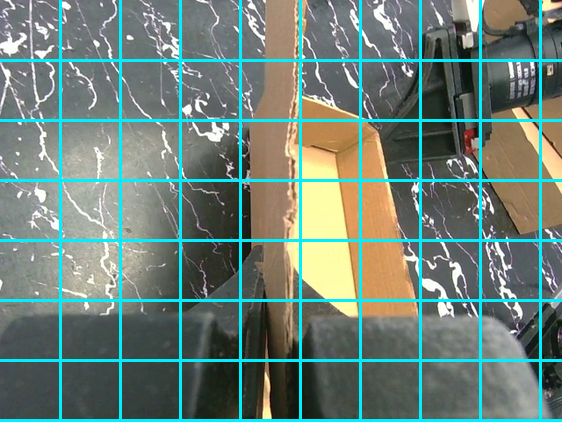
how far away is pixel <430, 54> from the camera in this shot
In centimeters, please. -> Roughly 26 centimeters.
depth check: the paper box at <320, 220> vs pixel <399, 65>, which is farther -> Pixel <399, 65>.
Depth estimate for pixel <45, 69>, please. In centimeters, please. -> Roughly 24 centimeters.
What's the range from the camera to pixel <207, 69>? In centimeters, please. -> Roughly 30 centimeters.
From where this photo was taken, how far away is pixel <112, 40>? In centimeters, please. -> Roughly 27 centimeters.
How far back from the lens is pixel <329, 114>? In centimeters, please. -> Roughly 29 centimeters.
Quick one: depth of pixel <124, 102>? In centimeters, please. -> Roughly 26 centimeters.
